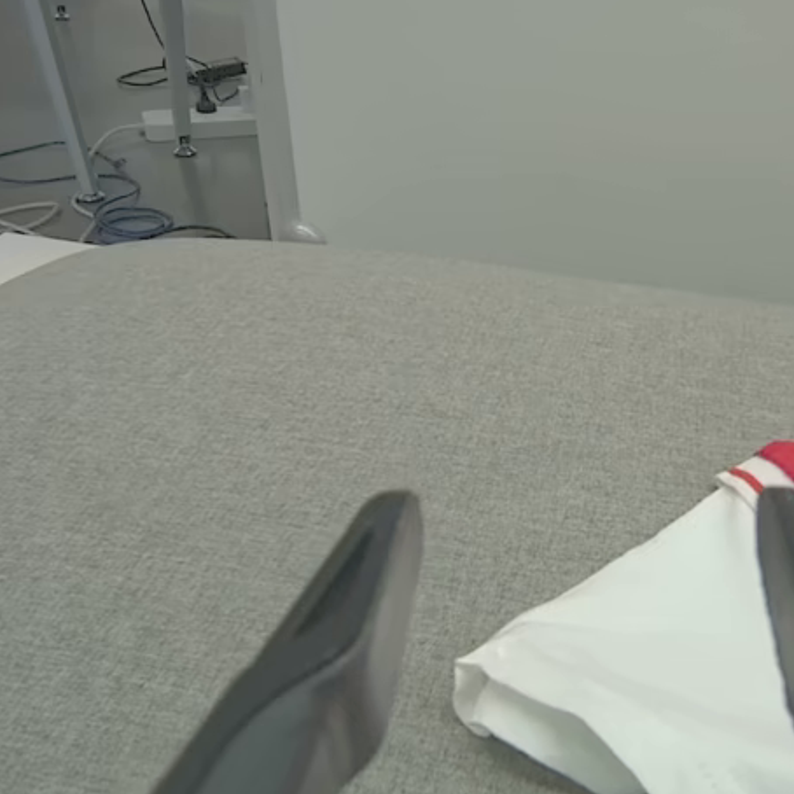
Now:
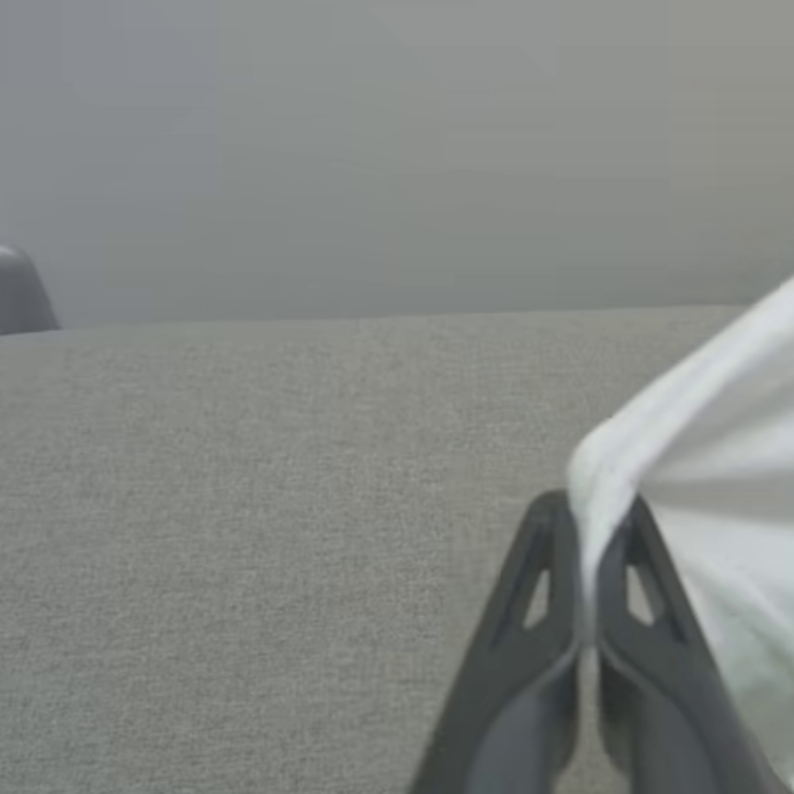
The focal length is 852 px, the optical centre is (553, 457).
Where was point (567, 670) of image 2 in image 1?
on the gripper
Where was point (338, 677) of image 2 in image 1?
[560, 522]
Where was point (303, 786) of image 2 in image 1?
[504, 605]
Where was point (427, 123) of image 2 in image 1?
[716, 154]
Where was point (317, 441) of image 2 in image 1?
[573, 343]
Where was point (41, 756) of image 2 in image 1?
[246, 516]
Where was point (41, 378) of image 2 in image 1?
[327, 263]
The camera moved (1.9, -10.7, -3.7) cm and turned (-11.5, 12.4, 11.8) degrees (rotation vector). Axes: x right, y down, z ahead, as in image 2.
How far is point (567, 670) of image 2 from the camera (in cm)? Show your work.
Same point in image 1: it moves with the camera, so can't triangulate
Estimated depth ≈ 7.8 cm
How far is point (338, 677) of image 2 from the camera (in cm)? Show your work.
Same point in image 1: (560, 522)
Lens distortion: small
Corrected for the turn = (560, 522) rotated by (11.5, -12.4, -11.8) degrees = (369, 367)
Shift in y = 367 − 677 = -310 px
Pixels from centre = 367 − 457 = -90 px
Depth = (focal length × move down − pixels from centre × move ahead) ÷ shift = (852 × (-10.7) − (-90) × (-3.7)) ÷ (-310) = (-9116.4 − 333) ÷ (-310) = -9449.4 ÷ (-310) = 30.5 cm
